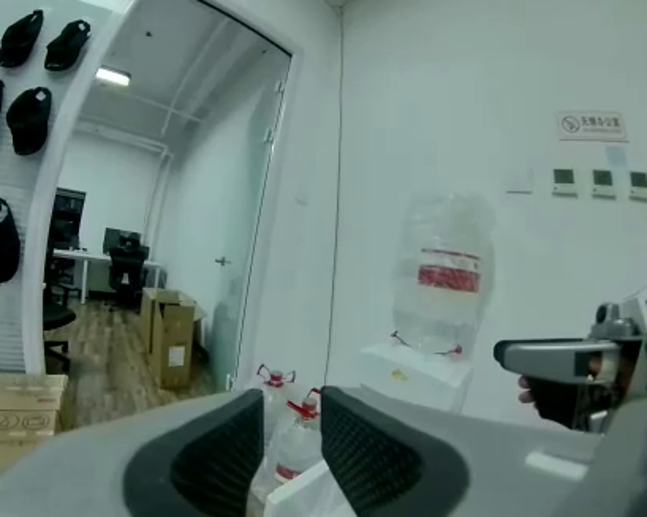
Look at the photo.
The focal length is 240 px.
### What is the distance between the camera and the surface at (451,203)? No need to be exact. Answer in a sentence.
The surface at (451,203) lies at roughly 60 cm from the camera.

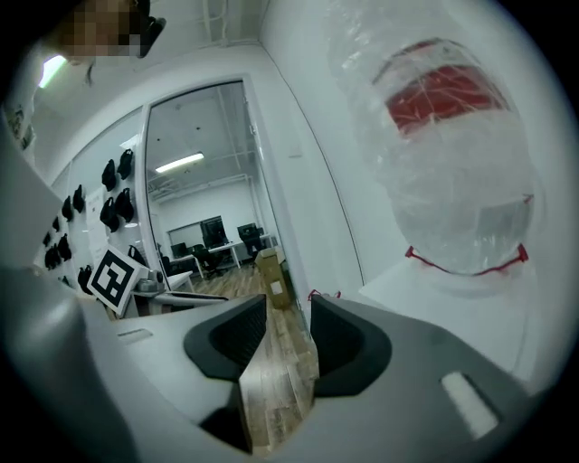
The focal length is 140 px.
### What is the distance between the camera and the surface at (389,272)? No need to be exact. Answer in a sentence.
The surface at (389,272) lies at roughly 24 cm from the camera.

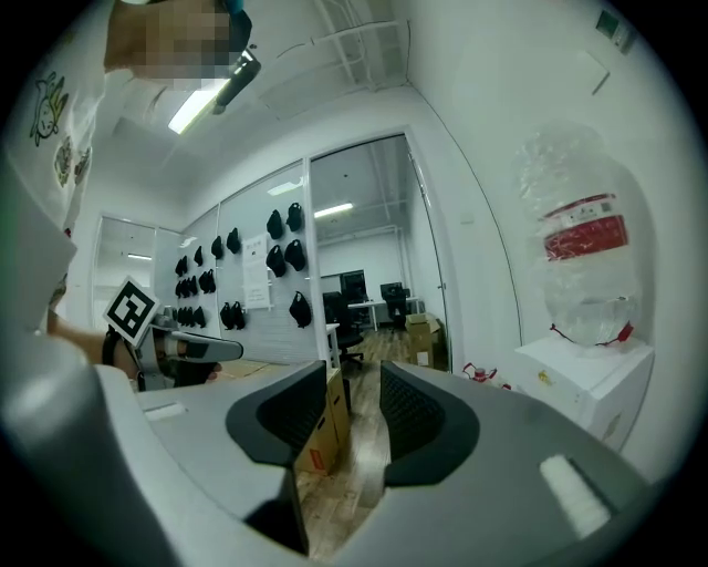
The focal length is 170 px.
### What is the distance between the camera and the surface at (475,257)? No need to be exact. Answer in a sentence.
The surface at (475,257) lies at roughly 93 cm from the camera.

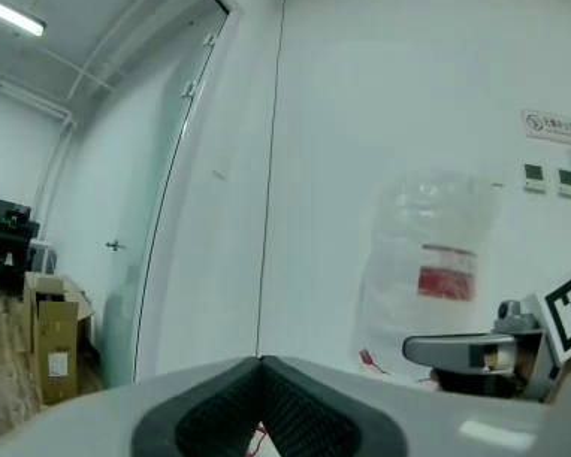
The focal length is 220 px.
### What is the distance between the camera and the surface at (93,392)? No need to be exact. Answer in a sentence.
The surface at (93,392) lies at roughly 94 cm from the camera.

